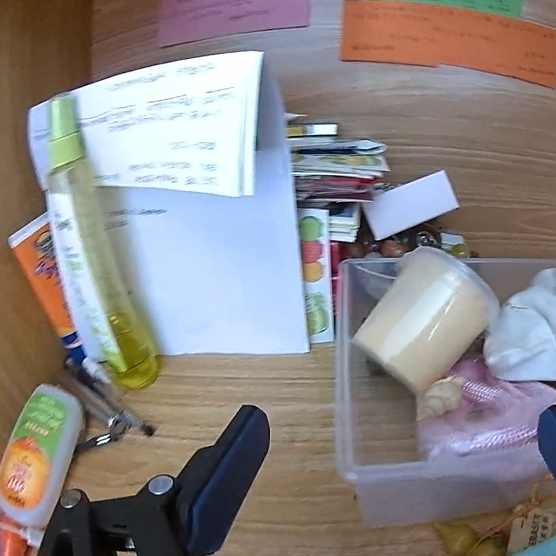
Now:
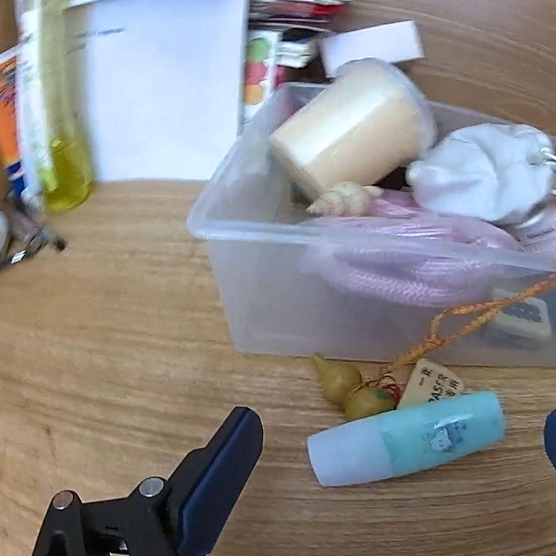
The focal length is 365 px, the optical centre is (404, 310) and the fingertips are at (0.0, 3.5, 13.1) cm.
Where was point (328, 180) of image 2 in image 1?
[423, 381]
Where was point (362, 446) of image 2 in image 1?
out of view
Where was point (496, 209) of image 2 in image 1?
out of view
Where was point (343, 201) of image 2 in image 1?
[443, 403]
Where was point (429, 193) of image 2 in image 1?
[504, 369]
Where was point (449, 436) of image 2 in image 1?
out of view
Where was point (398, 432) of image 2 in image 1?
out of view
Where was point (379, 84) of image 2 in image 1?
[443, 277]
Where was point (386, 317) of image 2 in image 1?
[494, 489]
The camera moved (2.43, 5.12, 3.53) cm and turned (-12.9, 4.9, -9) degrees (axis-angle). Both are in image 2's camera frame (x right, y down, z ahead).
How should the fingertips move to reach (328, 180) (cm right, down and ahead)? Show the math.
Match in image 1: (423, 381)
Lens distortion: small
With the camera's turn undone = (423, 381) rotated by (12.9, -4.9, 9) degrees = (387, 298)
Shift in y = 298 - 180 = 118 px
Pixels from centre = 298 - 310 = -12 px
Depth = (focal length * move down - pixels from centre * move ahead) / shift = (365 * 5.12 - (-12) * 3.53) / 118 = (1868.8 - (-42.36)) / 118 = 1911.16 / 118 = 16.2 cm
Right of the camera ≈ -3.6 cm
Down from the camera ≈ -6.1 cm
From the fingertips = (right, down, depth) - fingertips = (-3.6, -6.1, 16.2) - (0.0, 3.5, 13.1) = (-3.6, -9.6, 3.1) cm
Between the fingers? no
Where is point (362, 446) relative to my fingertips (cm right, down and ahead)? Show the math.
Match in image 1: out of view, so can't triangulate
Depth ≈ 11.8 cm
Right of the camera ≈ -1.4 cm
Down from the camera ≈ 4.7 cm
From the fingertips = (right, down, depth) - fingertips = (-1.4, 4.7, 11.8) - (0.0, 3.5, 13.1) = (-1.4, 1.2, -1.3) cm
Between the fingers? yes
